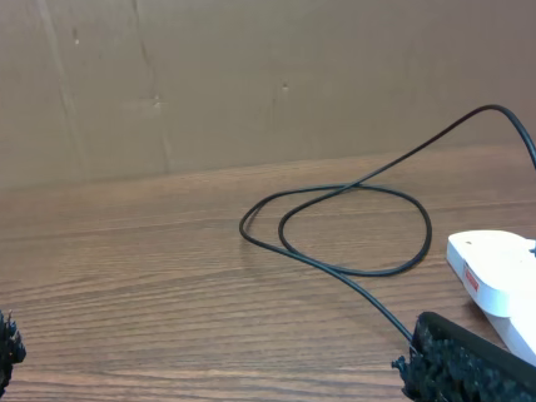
**How far must the jaws travel forward to reach the level of the white adapter at x=529, y=291? [cm] Return JSON.**
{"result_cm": 14.2}

**left or right of the gripper, the white adapter at x=529, y=291? Return JSON.**
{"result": "right"}

